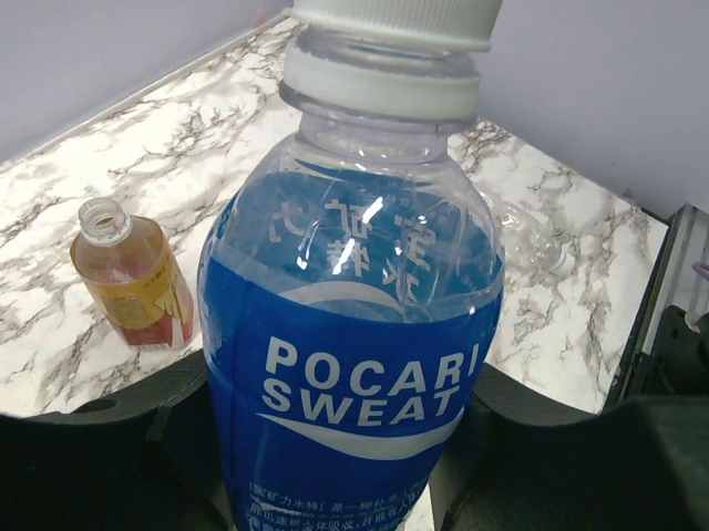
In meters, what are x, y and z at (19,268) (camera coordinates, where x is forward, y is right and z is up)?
(0.445, -0.352, 0.003)

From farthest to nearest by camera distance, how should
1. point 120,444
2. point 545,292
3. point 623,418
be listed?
1. point 545,292
2. point 120,444
3. point 623,418

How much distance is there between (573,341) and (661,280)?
0.603 feet

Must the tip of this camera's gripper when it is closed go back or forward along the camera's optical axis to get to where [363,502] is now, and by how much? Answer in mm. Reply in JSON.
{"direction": "back", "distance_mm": 69}

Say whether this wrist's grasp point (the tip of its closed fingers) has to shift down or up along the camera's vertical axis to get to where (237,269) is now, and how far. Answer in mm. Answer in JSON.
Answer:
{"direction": "up", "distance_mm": 19}

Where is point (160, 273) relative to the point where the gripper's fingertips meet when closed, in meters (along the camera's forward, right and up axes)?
(0.183, -0.146, 0.017)

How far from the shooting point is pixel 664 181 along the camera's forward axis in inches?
25.78

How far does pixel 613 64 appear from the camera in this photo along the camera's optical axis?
1.944 feet

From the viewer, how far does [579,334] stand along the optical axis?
1.697ft

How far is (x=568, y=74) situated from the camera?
0.632 m

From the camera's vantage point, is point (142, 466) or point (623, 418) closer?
point (623, 418)

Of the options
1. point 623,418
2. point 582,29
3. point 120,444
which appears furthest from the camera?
point 582,29

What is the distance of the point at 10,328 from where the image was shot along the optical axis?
41.3cm

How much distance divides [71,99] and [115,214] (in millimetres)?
367

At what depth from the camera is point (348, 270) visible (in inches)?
2.51

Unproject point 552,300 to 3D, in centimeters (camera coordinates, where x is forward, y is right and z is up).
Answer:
(53.6, 24.1, -3.7)

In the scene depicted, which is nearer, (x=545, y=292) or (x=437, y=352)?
(x=437, y=352)

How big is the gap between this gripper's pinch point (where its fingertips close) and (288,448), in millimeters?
78

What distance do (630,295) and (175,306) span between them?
1.793 ft

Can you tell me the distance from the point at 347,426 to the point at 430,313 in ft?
0.074

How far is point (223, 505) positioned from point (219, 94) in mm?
638

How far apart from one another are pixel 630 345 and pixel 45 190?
2.353ft

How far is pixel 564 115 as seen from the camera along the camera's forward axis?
2.210ft

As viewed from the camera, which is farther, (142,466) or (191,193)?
(191,193)

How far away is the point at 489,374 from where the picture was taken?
9.4 cm

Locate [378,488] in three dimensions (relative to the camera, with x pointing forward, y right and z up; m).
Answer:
(0.079, 0.004, -0.040)

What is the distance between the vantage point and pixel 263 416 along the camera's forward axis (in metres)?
0.070
